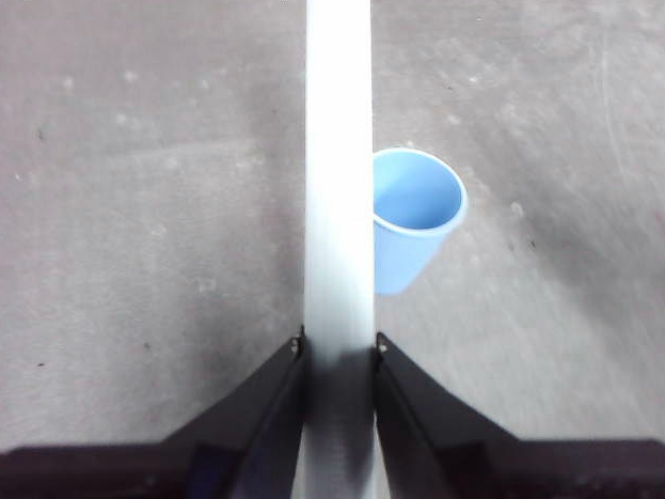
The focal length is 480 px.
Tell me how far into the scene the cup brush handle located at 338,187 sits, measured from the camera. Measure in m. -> About 0.12 meters
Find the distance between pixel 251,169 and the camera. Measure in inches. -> About 19 inches
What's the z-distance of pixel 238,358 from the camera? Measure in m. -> About 0.38 meters
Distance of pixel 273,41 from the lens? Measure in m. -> About 0.63 meters
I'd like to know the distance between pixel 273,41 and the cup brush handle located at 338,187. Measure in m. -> About 0.57 meters
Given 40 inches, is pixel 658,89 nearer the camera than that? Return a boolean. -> True
